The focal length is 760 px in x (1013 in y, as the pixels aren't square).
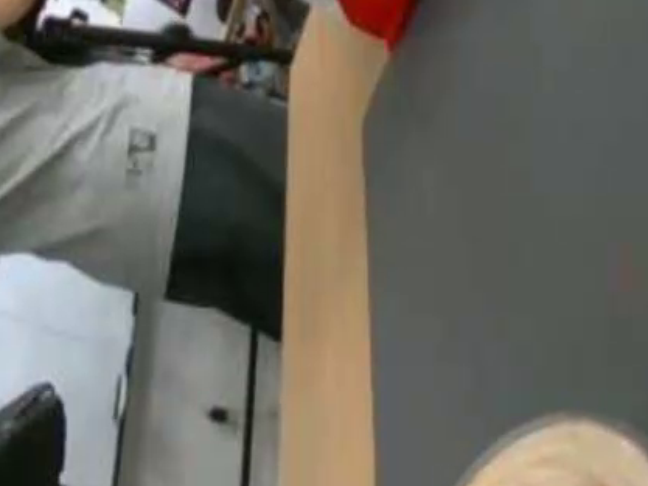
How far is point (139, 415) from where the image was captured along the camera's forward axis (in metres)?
2.778

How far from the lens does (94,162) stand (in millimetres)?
1260

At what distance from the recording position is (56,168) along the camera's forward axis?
123.7 centimetres

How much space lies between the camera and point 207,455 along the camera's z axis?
2816 mm

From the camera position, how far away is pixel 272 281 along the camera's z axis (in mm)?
1402

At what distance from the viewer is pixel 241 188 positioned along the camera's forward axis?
1.359 meters

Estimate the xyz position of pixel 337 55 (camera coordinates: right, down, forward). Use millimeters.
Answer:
(18, -165, 909)

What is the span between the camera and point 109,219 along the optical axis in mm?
1289

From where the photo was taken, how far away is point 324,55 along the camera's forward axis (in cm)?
96.9

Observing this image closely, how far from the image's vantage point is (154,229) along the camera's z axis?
1318 mm
